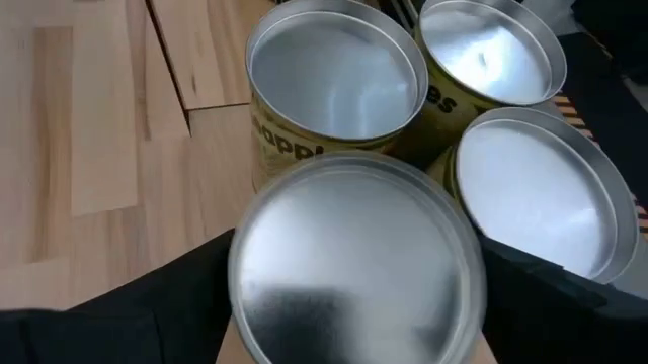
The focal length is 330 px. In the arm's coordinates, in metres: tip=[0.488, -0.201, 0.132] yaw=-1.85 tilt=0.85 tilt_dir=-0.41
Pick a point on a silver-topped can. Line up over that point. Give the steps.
Silver-topped can: pixel (356, 257)
Going straight down, the gripper lands at: (355, 238)
Error right in the image ≈ -0.006 m
Error up in the image ≈ -0.012 m
Image right, in the arm's axes = (cos(yaw), sin(yaw)) = (cos(-1.85), sin(-1.85)) = (-0.276, -0.961)
Image up, in the arm's axes = (-sin(yaw), cos(yaw)) = (0.961, -0.276)
Move = error right × image right + error up × image up = -0.006 × (-0.276, -0.961) + (-0.012) × (0.961, -0.276) = (-0.010, 0.009) m
New position = tip + move = (0.488, -0.201) + (-0.010, 0.009) = (0.478, -0.192) m
Length of the move = √((-0.010)² + 0.009²) = 0.013 m
Lined up to begin with (within 0.02 m)? 0.013 < 0.02, so yes
